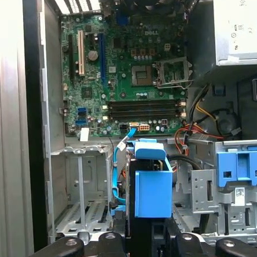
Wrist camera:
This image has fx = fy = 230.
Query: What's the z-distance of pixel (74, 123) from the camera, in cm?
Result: approximately 45.5 centimeters
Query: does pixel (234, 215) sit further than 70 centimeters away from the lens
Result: nope
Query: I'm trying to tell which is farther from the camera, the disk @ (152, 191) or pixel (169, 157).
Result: pixel (169, 157)
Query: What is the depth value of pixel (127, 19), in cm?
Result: approximately 44.9 centimeters
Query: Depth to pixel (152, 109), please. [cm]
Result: approximately 45.1 centimeters
